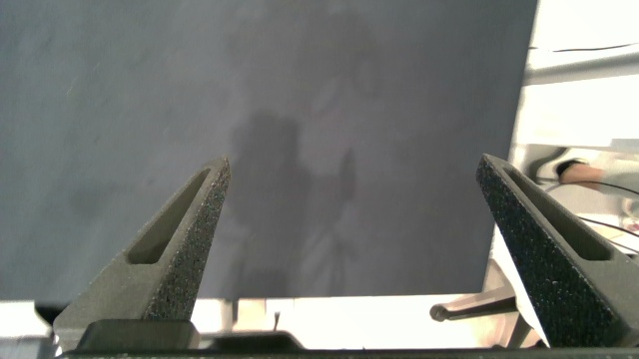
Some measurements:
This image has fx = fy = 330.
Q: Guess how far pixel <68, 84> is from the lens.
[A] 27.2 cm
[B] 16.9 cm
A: A
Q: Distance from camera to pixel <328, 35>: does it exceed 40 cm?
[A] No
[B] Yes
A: A
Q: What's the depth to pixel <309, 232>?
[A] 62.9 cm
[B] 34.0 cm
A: B
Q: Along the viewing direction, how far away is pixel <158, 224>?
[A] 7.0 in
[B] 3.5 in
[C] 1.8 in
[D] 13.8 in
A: B
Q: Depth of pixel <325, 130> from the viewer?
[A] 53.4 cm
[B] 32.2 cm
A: B
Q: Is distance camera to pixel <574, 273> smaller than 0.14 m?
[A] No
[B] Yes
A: B
